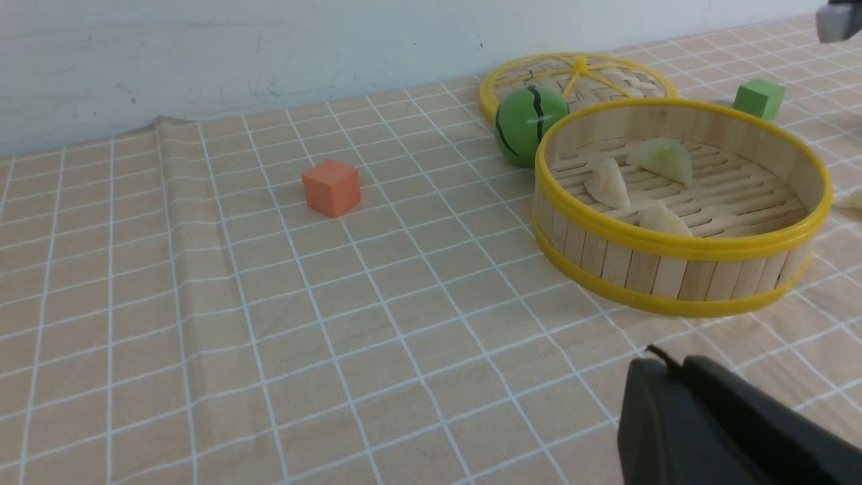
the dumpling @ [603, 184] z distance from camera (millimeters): 504
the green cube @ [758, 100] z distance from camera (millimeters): 625
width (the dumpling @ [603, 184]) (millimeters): 29
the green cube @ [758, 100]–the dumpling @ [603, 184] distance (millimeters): 247
